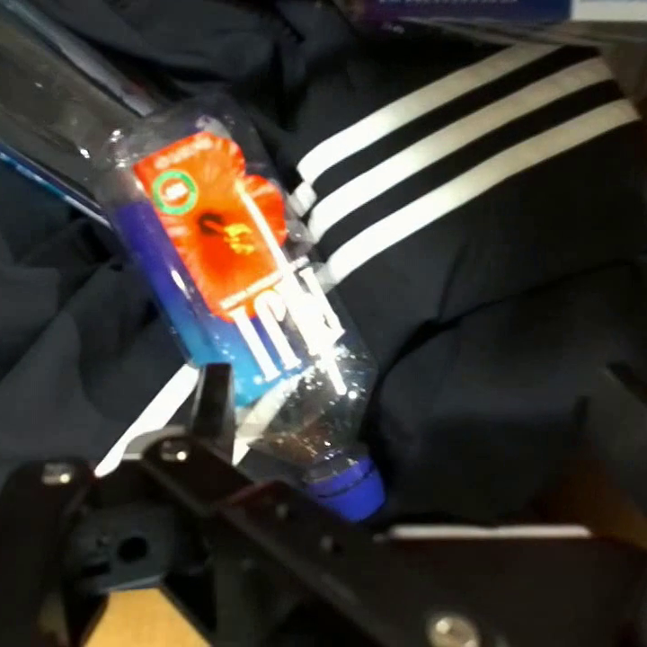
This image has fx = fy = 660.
Input: I'm curious how wide the blue-labelled bottle seen at 215,239 is. In mm, please. Return JSON.
Output: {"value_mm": 61}
Input: How long is the blue-labelled bottle seen at 215,239 at its longest point in mm? Return JSON.
Output: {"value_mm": 179}
